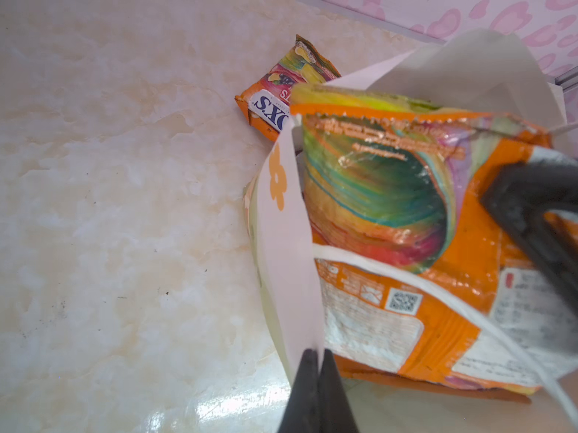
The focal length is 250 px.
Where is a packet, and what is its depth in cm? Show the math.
Pixel: (303, 67)
Opposite edges: (249, 124), (319, 54)
Apparent span = sqrt((319 - 249)**2 + (124 - 54)**2) = 99 px
Actual span ~ 13.8 cm
Distance = focal length * actual span / apparent span = 250 * 13.8 / 99 = 34.8 cm
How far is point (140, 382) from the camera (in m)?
0.268
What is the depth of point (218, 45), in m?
0.334
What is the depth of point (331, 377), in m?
0.078
